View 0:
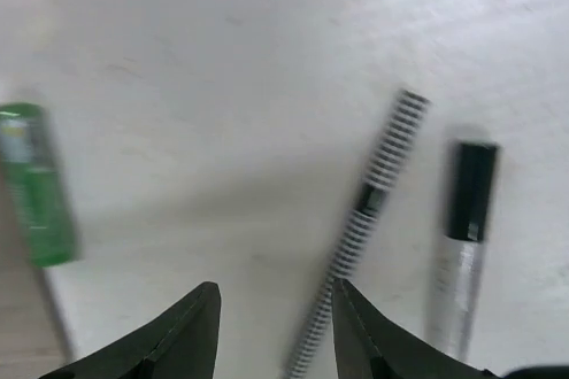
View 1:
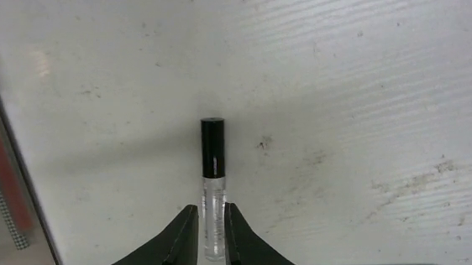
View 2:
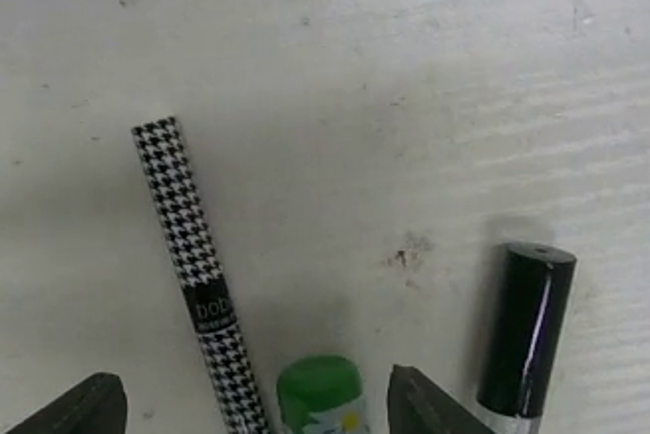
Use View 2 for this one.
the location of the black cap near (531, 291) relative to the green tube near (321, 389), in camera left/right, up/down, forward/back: 1.6 inches to the right, 0.8 inches up and 0.3 inches back
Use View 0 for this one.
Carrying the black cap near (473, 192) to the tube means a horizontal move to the left in the frame.
